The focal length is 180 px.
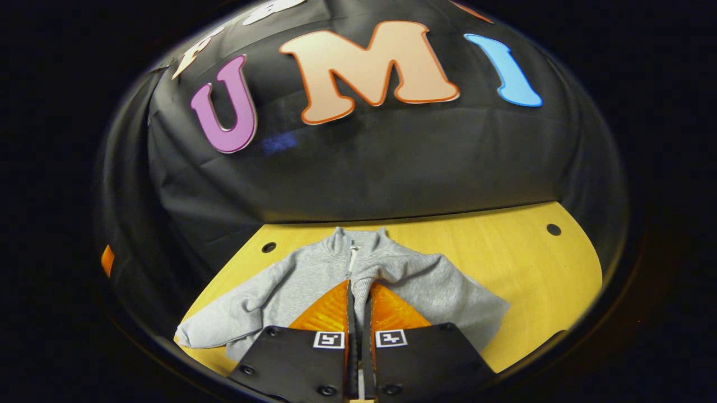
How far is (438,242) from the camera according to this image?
0.401 m

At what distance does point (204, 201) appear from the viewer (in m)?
0.503

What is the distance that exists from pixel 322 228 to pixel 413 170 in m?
0.340

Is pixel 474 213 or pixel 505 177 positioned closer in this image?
pixel 505 177

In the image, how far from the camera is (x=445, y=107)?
0.313 meters

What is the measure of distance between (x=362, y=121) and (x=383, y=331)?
0.412 metres

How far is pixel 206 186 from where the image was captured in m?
0.474

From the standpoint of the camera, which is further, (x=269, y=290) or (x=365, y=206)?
(x=365, y=206)

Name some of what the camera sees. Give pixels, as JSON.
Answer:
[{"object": "sleeve", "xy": [452, 290]}, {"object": "yellow counter", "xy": [521, 268]}]

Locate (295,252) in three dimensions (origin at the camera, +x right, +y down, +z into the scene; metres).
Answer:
(-0.169, 0.141, 0.443)

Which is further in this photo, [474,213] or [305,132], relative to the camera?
[474,213]

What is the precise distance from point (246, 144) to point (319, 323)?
0.529 meters

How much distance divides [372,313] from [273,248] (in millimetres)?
518

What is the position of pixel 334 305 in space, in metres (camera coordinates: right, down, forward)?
(-0.016, 0.072, 0.098)

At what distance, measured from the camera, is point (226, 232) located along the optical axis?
0.609 meters

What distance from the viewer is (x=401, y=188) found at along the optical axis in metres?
0.443

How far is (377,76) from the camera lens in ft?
0.967

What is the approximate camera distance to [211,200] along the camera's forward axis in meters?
0.510
